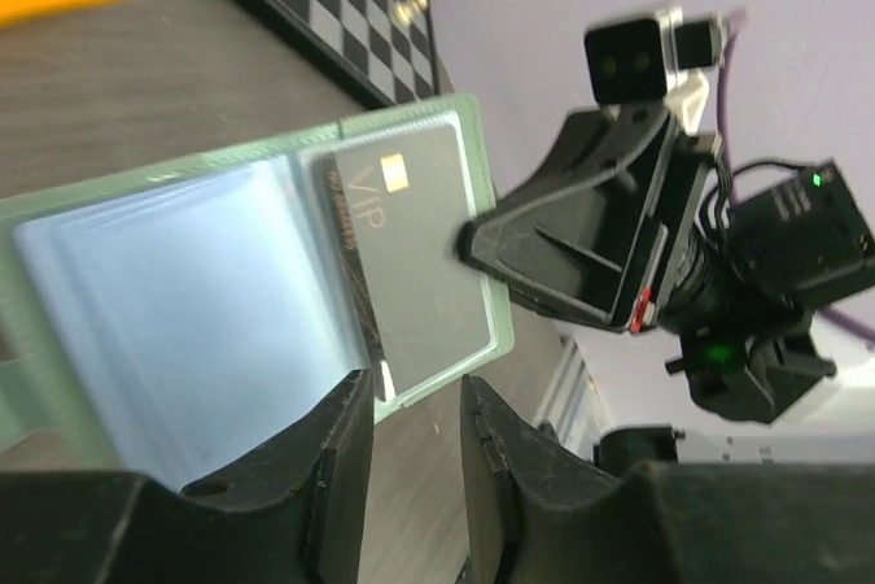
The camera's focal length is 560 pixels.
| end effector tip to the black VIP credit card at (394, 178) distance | 7.1cm |
